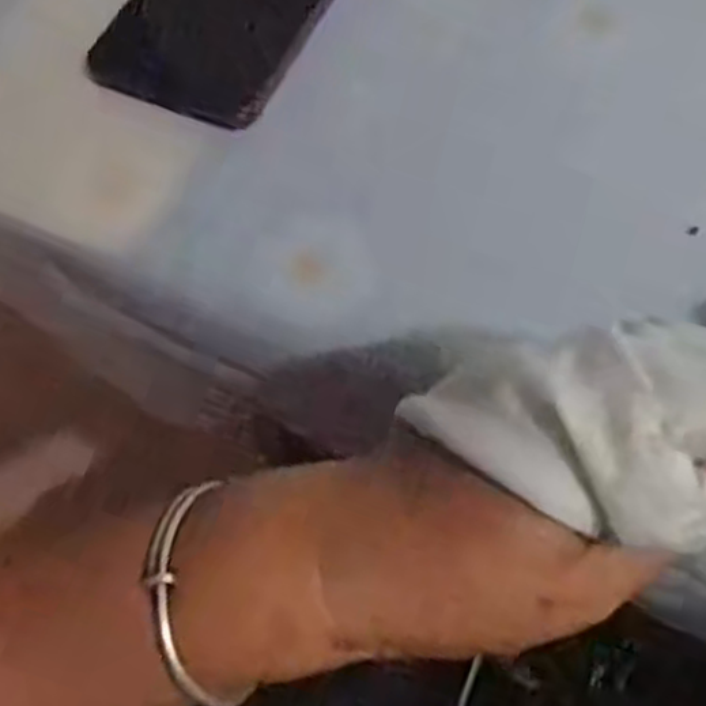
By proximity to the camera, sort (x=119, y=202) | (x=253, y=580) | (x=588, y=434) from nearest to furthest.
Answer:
(x=588, y=434)
(x=253, y=580)
(x=119, y=202)

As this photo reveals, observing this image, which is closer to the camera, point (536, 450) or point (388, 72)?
point (536, 450)

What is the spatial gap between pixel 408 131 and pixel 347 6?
0.07 metres

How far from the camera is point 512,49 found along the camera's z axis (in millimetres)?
410

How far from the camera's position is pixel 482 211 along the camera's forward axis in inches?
15.32

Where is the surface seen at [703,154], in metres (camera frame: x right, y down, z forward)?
(0.141, -0.080, 0.390)

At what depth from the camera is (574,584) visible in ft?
0.83

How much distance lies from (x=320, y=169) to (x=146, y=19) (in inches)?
4.26

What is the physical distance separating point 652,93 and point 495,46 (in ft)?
0.22

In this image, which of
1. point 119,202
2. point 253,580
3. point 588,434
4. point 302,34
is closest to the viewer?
point 588,434

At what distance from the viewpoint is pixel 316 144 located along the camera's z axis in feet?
1.30

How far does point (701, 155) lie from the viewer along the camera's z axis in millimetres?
390

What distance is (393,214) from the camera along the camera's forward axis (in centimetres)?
38.7

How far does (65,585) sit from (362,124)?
20.7cm

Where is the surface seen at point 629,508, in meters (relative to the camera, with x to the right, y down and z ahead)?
(0.064, 0.036, 0.233)

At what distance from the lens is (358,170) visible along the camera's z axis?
1.286 ft

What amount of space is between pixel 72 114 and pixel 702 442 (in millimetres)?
272

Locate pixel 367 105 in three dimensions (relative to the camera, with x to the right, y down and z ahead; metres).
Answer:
(0.006, -0.101, 0.402)

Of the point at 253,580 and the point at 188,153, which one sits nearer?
the point at 253,580

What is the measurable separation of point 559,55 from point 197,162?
0.16 m

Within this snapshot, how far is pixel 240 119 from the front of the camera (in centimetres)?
40.3

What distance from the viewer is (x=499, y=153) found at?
0.40 m

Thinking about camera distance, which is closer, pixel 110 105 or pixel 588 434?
pixel 588 434
